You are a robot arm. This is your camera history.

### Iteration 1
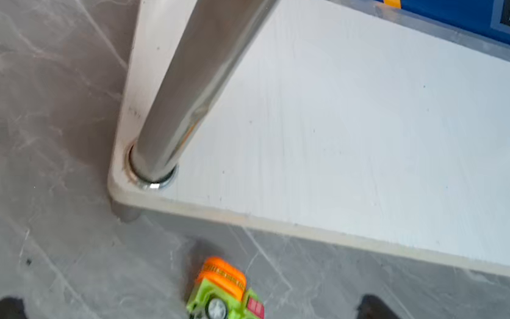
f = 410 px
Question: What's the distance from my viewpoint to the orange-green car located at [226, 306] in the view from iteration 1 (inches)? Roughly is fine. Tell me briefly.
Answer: Somewhere near 10 inches.


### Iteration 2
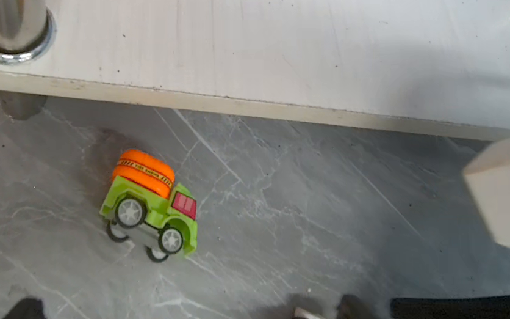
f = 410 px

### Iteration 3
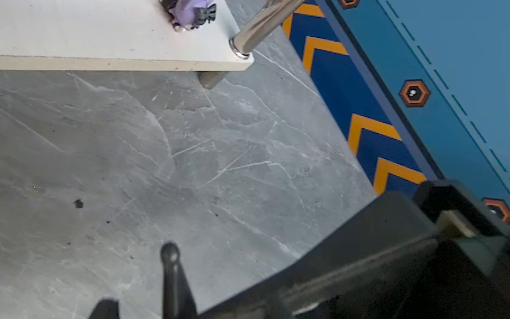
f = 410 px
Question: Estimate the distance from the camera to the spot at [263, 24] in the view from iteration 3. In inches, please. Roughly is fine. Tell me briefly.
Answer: 17 inches from the camera.

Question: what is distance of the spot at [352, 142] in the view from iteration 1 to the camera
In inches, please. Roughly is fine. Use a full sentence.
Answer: The camera is 12 inches from the spot at [352, 142] in the view from iteration 1.

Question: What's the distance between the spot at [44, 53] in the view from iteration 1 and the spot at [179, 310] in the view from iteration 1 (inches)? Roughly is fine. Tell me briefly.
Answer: Around 8 inches, point to point.

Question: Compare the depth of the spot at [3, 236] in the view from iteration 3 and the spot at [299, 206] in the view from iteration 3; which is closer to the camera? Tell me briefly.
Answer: the spot at [3, 236] in the view from iteration 3

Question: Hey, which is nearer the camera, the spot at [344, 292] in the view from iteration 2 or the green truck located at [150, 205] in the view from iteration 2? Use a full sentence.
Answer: I'd say the green truck located at [150, 205] in the view from iteration 2.

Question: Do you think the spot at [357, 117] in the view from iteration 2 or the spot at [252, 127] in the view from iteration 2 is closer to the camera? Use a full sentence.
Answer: The spot at [357, 117] in the view from iteration 2 sits closer.

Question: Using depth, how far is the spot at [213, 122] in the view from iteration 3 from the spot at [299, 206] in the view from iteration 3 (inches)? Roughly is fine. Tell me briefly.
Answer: Just about 6 inches.

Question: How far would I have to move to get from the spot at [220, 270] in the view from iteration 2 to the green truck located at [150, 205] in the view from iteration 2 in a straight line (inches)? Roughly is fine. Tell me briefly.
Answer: Close to 2 inches.

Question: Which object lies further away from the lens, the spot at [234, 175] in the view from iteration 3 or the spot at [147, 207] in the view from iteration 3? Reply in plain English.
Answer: Looks like the spot at [234, 175] in the view from iteration 3.

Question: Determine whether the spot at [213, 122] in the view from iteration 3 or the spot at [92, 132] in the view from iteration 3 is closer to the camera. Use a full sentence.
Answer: The spot at [92, 132] in the view from iteration 3 is closer.

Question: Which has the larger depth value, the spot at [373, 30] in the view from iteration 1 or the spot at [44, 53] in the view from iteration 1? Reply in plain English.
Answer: The spot at [373, 30] in the view from iteration 1, I'd say.

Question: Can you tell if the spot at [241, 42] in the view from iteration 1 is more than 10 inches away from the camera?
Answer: nope

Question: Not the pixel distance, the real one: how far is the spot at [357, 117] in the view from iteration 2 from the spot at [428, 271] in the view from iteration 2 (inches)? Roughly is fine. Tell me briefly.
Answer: approx 5 inches

